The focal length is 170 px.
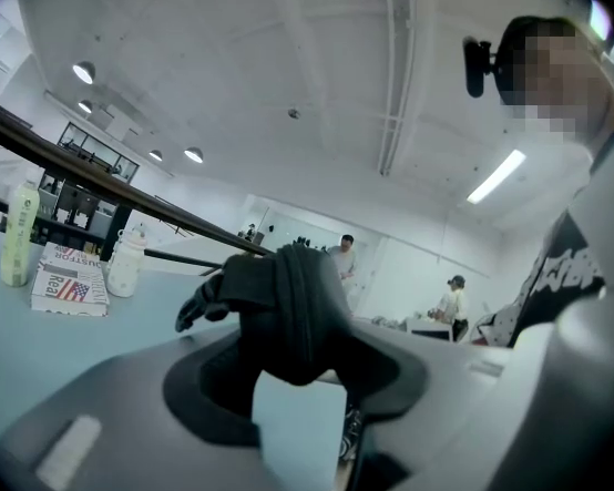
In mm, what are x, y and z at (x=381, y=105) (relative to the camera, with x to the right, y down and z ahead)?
(1203, -2145, 2014)

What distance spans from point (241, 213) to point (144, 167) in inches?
192.84

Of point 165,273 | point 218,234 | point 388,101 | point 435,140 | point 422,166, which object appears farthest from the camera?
point 422,166

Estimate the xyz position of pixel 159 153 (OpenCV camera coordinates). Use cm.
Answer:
(-513.8, -321.4, 408.3)

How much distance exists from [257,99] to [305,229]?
154.68 inches

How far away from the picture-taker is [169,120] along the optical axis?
3.25 metres

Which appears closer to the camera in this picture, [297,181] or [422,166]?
[422,166]

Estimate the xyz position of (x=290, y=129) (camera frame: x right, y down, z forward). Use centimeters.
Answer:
(-32.1, -256.5, 319.0)

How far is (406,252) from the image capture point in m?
3.05

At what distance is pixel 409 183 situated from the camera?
314.4cm

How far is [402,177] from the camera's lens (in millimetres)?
3186

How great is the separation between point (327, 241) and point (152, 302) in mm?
5083

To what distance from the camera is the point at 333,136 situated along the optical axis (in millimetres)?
3059

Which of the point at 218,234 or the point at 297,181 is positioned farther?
the point at 297,181

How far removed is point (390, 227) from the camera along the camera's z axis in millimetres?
3160

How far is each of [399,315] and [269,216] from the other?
494.5cm

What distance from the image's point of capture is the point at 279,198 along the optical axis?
12.687 feet

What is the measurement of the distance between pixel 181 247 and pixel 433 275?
4.42 m

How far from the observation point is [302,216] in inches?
210.74

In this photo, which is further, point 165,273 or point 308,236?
point 308,236

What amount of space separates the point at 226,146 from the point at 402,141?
466.4cm

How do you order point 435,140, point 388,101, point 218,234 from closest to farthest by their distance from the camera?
1. point 218,234
2. point 388,101
3. point 435,140

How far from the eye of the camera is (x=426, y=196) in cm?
302.7
